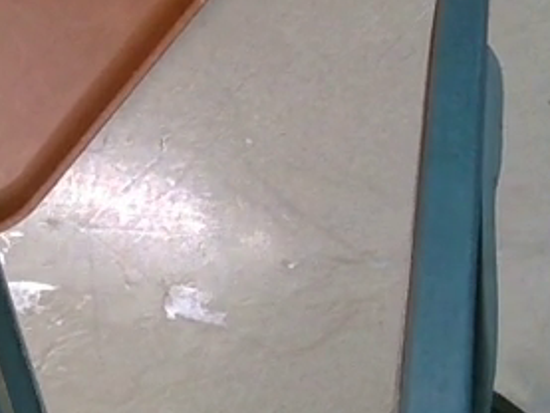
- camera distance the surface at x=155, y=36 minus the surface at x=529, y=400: -68 millimeters
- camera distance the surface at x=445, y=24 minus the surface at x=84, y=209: -142 millimeters
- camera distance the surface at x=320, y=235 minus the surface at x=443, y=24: 153 millimeters
